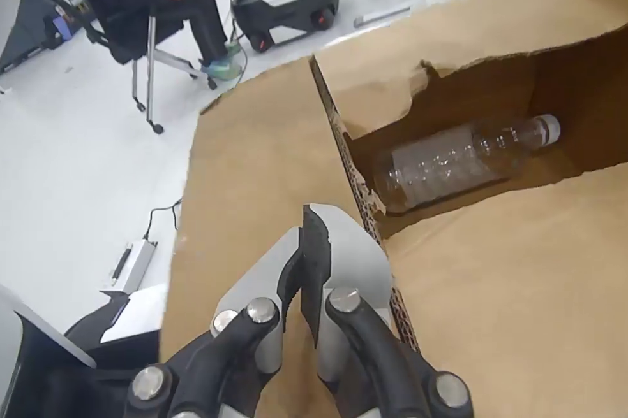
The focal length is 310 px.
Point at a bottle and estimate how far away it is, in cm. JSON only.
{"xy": [470, 155], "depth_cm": 29.4}
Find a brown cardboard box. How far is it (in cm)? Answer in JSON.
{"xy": [575, 300], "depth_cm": 11.5}
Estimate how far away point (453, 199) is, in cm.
31.9
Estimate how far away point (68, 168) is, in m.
2.117
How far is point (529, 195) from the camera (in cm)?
16.5
